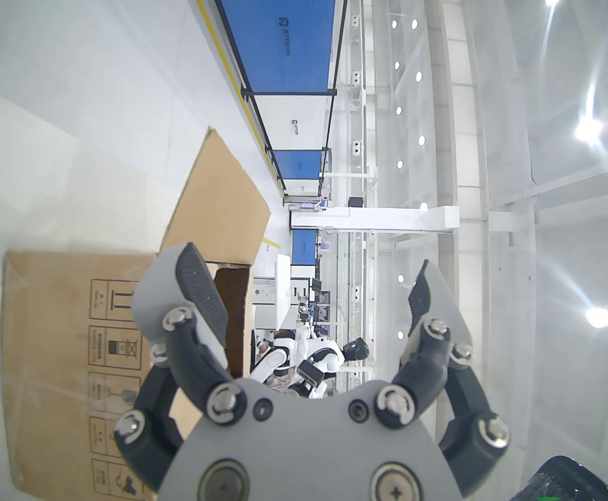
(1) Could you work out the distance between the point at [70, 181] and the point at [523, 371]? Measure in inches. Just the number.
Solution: 234.7
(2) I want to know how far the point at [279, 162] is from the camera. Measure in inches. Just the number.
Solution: 167.9
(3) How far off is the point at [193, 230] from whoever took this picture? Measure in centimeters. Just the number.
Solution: 21.2
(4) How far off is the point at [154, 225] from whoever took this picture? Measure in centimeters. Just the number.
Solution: 39.5
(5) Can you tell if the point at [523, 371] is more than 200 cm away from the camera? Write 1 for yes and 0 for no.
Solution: 1
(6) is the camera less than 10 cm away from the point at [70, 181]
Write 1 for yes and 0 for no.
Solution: 0
